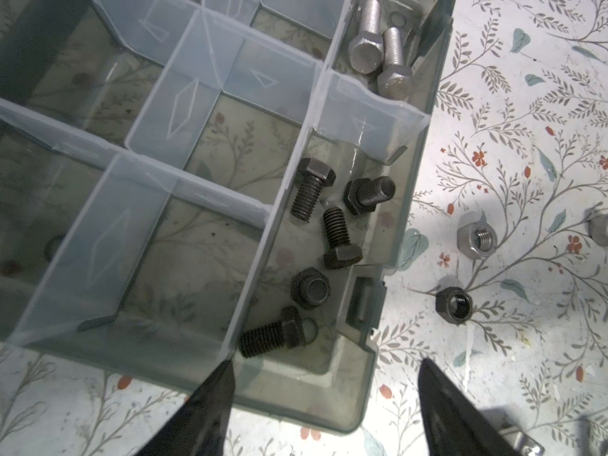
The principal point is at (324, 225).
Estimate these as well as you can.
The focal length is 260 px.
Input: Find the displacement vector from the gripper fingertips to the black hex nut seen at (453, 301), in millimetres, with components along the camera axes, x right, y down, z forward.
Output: (90, -3, 86)
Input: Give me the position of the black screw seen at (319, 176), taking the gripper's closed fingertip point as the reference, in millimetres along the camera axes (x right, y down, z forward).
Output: (-3, -80, 60)
